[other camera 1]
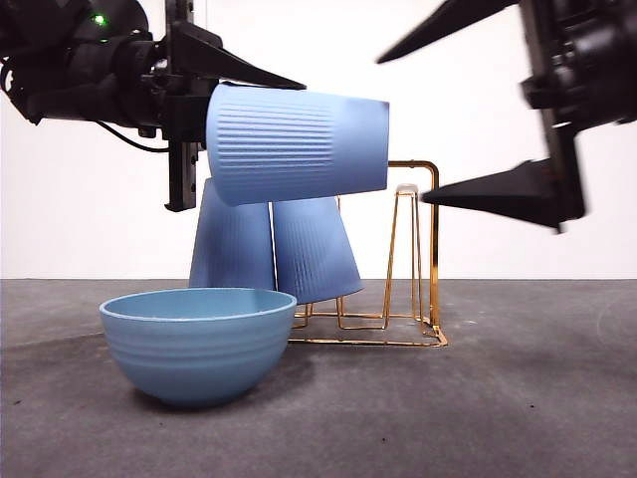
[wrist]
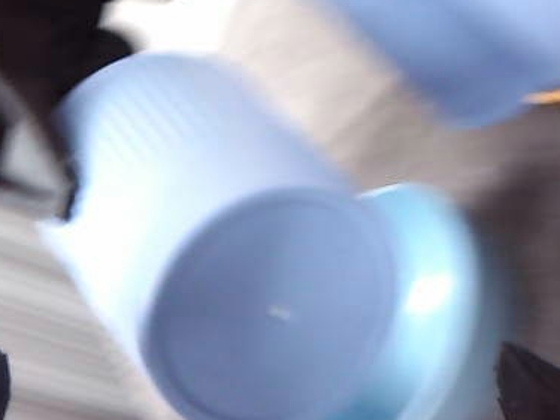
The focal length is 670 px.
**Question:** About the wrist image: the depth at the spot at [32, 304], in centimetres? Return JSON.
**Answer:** {"estimate_cm": 137.5}

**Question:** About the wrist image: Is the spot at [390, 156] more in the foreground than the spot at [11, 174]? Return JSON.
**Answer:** {"estimate": false}

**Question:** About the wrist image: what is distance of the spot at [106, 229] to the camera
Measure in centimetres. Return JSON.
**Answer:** {"estimate_cm": 18.1}

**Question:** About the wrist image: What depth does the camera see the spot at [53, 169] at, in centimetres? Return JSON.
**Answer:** {"estimate_cm": 19.5}

